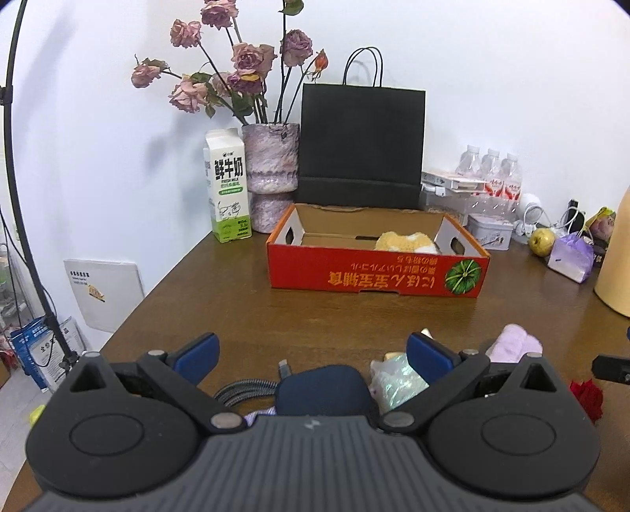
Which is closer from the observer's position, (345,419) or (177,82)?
(345,419)

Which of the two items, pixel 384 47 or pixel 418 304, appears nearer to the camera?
pixel 418 304

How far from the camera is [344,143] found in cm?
55.1

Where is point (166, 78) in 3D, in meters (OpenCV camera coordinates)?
(-0.387, -0.484, 0.592)

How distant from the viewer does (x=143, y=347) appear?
0.30 m

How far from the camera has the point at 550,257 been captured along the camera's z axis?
49.1cm

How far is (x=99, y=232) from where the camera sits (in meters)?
0.80

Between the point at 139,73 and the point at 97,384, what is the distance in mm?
599

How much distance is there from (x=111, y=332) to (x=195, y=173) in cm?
79.5

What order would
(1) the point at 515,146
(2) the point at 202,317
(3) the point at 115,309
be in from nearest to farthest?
(2) the point at 202,317 → (1) the point at 515,146 → (3) the point at 115,309

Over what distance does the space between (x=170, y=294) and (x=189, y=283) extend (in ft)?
0.14

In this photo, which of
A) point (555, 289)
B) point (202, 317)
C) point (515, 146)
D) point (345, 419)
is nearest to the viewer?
point (345, 419)

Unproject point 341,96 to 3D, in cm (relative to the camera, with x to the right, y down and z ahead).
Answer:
(5.5, -32.8, 51.4)

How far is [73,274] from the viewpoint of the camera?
87.5 cm

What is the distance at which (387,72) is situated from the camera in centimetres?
56.7

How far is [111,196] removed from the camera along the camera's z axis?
0.74m

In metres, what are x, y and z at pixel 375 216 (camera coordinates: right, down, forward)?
(0.126, -0.095, 0.589)

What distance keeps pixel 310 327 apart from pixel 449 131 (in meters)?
0.58

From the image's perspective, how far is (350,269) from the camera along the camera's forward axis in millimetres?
400

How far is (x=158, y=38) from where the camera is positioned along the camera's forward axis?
0.54 metres

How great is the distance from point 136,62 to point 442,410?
944mm

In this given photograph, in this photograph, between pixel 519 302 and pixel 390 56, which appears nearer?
pixel 519 302

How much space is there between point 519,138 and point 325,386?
2.564 feet
